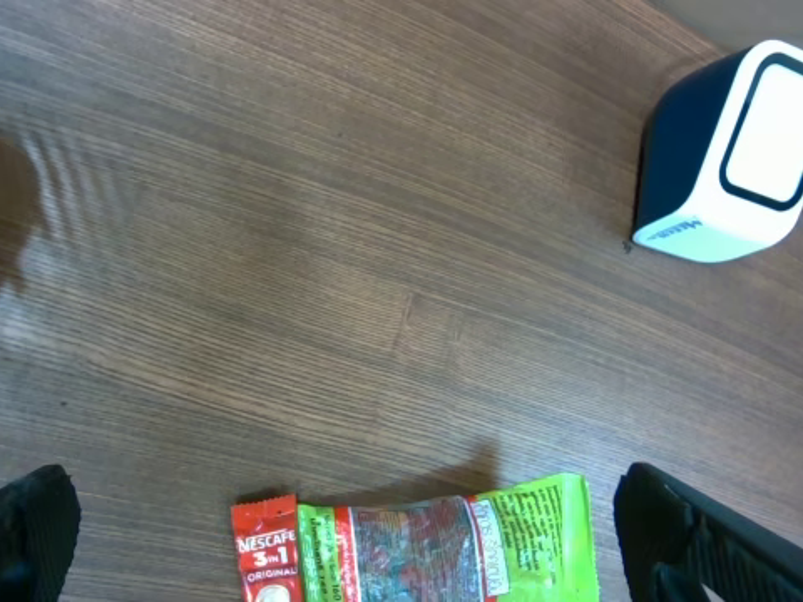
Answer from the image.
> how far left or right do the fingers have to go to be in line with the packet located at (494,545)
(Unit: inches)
right by 3.0
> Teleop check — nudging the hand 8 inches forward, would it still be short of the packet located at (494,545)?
No.
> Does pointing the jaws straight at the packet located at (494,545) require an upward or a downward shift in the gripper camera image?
down
